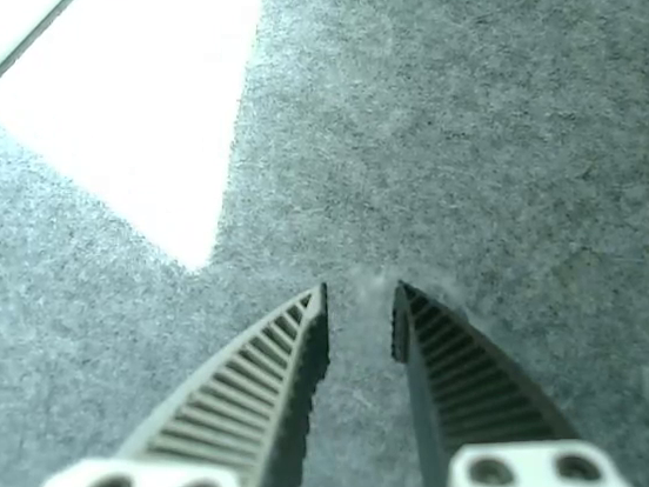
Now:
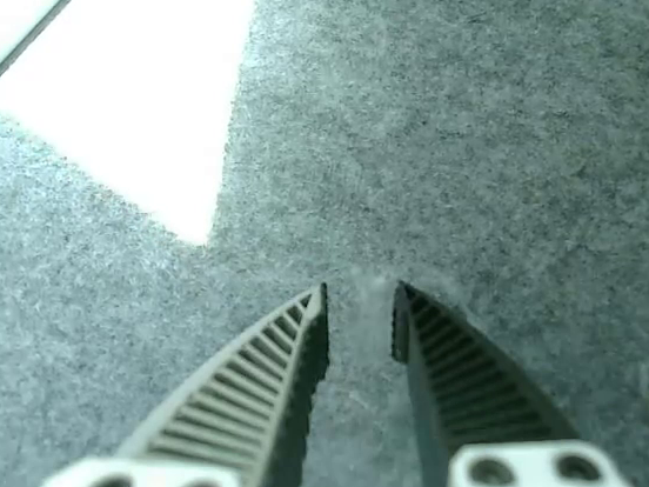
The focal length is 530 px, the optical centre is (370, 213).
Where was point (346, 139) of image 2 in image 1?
[351, 138]
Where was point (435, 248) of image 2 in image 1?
[439, 249]
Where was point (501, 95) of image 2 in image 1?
[507, 97]
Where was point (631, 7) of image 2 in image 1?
[638, 10]
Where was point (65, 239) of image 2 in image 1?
[69, 234]
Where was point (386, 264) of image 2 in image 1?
[390, 263]
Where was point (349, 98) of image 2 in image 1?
[355, 97]
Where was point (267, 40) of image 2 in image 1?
[273, 38]
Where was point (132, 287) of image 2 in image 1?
[136, 284]
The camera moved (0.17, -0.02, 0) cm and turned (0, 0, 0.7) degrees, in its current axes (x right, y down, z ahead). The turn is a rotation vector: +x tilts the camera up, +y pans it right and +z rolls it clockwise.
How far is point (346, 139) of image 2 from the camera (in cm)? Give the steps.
Match in image 1: (351, 138)
Lens distortion: small
Corrected for the turn = (351, 138) rotated by (0, 0, -0.7) degrees = (350, 138)
Parallax in x = 350 − 346 = 4 px, too small to triangulate
Depth by eye ≈ 21.5 cm
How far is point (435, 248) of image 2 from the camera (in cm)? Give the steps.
Match in image 1: (439, 249)
Lens distortion: small
Corrected for the turn = (439, 249) rotated by (0, 0, -0.7) degrees = (439, 248)
Parallax in x = 439 − 435 = 4 px, too small to triangulate
Depth by eye ≈ 19.6 cm
